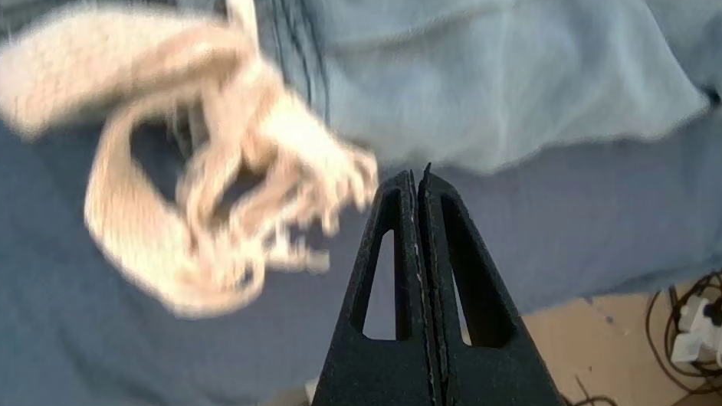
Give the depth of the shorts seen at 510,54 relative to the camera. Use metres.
0.214 metres
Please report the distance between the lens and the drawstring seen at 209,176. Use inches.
6.6 inches
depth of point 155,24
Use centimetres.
13.9 centimetres
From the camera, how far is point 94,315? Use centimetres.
21.2 centimetres
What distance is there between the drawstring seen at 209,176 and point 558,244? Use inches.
8.8 inches
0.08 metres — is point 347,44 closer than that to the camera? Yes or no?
no
